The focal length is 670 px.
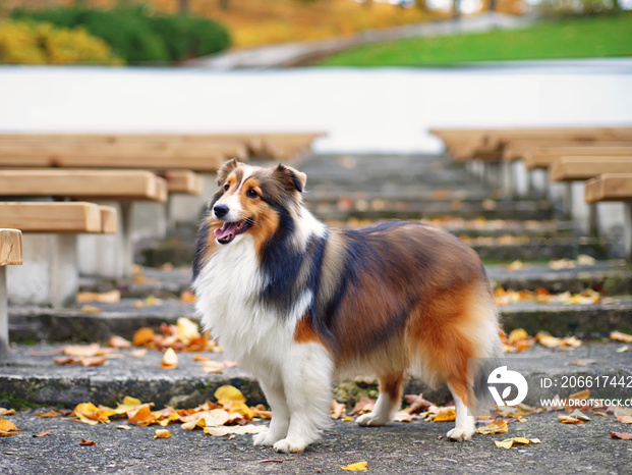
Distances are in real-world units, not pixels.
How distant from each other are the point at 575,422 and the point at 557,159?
2255 millimetres

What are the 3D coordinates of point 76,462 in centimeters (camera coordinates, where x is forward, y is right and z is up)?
(228, -82, -77)

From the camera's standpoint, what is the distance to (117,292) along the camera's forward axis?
4376mm

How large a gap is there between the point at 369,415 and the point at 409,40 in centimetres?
1130

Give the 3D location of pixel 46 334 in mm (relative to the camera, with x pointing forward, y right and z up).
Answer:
(3672, -1490, -537)

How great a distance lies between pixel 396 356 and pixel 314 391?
16.4 inches

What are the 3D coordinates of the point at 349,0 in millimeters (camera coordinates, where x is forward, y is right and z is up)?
(13285, 666, 4698)

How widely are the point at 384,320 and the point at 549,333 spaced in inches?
56.5

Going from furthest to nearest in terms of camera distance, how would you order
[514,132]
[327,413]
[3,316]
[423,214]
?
1. [514,132]
2. [423,214]
3. [3,316]
4. [327,413]

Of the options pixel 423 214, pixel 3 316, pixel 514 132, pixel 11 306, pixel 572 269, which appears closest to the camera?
pixel 3 316

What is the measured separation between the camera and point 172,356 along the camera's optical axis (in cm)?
323

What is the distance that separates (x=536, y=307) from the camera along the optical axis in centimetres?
377

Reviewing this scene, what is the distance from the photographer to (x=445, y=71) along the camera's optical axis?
12.7m

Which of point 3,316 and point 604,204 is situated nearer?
point 3,316

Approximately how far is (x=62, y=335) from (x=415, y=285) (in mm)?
2063

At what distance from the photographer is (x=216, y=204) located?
8.07ft

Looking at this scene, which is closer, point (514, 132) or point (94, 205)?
point (94, 205)

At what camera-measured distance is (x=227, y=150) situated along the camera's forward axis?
18.4 feet

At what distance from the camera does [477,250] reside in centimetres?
514

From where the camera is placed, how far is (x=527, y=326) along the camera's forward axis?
371 centimetres

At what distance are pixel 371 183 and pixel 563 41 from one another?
20.1 feet

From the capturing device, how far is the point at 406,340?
274 centimetres

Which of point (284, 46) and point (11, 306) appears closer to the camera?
point (11, 306)
